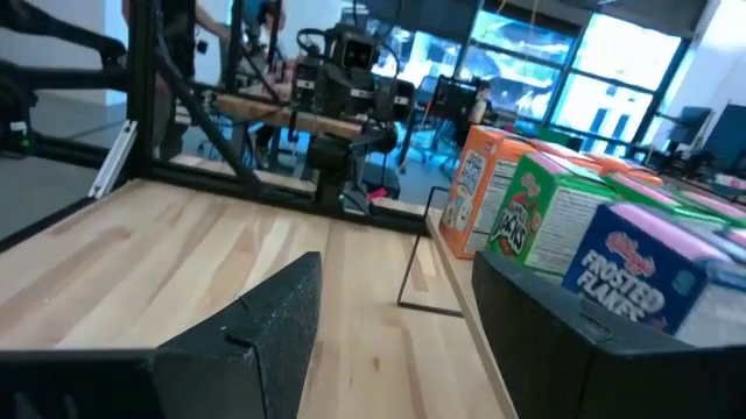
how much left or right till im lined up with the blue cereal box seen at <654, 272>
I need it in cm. 12.5 cm right
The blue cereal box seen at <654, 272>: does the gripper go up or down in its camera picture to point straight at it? down
